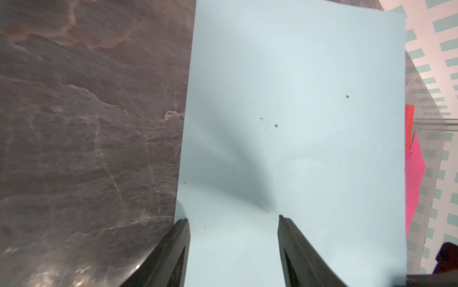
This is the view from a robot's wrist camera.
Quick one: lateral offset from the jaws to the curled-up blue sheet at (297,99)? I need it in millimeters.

right 44

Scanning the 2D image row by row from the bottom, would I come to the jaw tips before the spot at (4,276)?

no

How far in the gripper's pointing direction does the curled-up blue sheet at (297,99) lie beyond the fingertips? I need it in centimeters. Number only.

4.2

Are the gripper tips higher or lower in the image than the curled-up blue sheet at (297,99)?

lower

